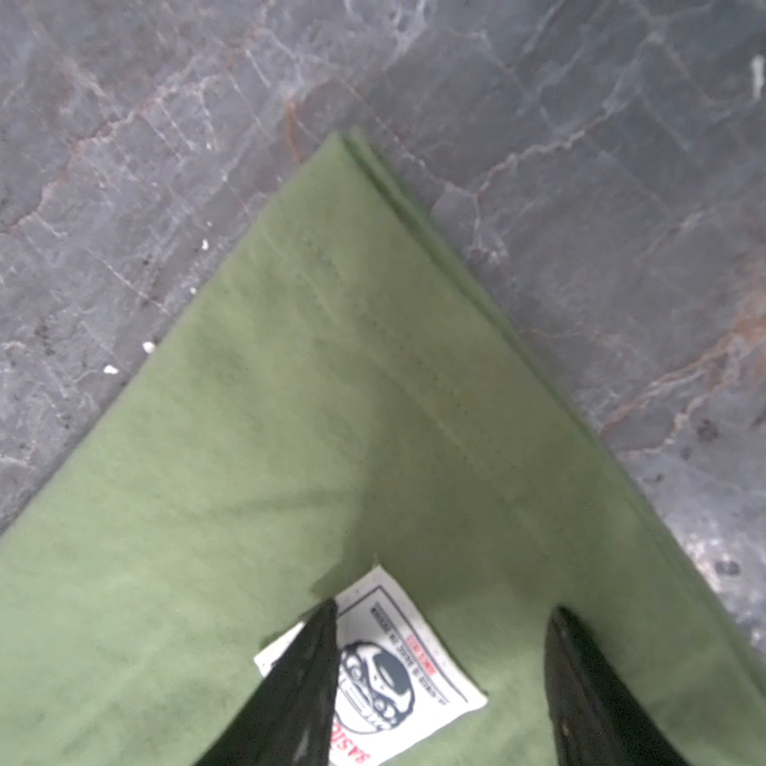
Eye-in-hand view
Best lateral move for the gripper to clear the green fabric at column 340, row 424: right.
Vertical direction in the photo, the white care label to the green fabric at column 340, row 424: up.
